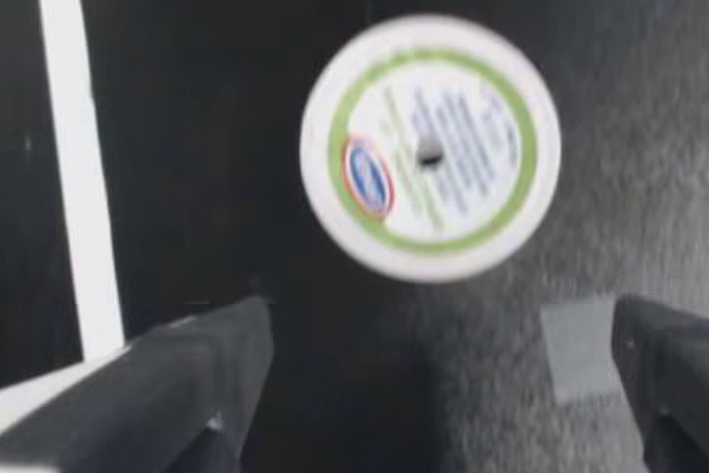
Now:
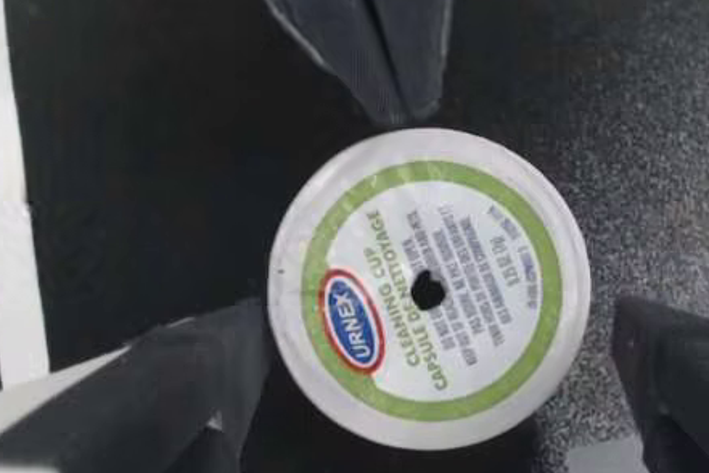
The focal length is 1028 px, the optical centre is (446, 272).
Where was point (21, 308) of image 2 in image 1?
[84, 180]
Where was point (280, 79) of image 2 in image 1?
out of view
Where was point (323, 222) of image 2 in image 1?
[346, 95]
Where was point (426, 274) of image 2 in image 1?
[428, 141]
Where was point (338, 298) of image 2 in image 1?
[357, 159]
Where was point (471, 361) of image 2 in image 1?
[463, 210]
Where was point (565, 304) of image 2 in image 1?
[539, 165]
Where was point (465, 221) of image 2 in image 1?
[460, 98]
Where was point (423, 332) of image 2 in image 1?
[425, 187]
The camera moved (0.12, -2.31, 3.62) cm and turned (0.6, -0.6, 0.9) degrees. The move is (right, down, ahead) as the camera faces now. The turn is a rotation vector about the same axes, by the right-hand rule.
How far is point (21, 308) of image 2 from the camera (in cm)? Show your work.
Match in image 1: (84, 180)
Lens distortion: small
Without the rotation = (84, 180) rotated by (-0.6, 0.6, -0.9) degrees = (95, 197)
Shift in y = 197 − 308 = -111 px
Pixels from centre = 197 − 272 = -75 px
Depth = (focal length × move down − pixels from centre × move ahead) / shift = (1028 × (-2.31) − (-75) × 3.62) / (-111) = (-2374.68 − (-271.5)) / (-111) = -2103.18 / (-111) = 18.9 cm
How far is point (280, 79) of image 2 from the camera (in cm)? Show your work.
Match in image 1: out of view, so can't triangulate
Estimated depth ≈ 19.6 cm
